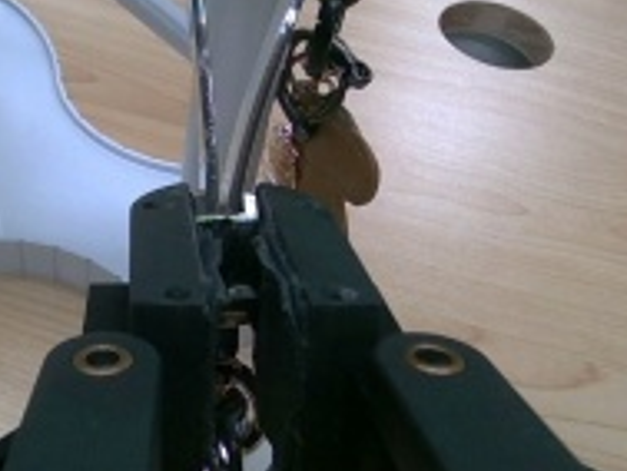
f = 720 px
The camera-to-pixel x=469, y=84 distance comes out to 0.307 meters.
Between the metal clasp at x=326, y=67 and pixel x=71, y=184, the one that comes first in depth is the metal clasp at x=326, y=67.
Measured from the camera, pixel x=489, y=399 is 0.071 meters away.
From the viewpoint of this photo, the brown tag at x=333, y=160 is 0.174 meters away.
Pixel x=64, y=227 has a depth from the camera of 0.203 meters.
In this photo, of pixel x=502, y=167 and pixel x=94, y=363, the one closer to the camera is pixel x=94, y=363.
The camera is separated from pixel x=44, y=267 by 0.202 meters.
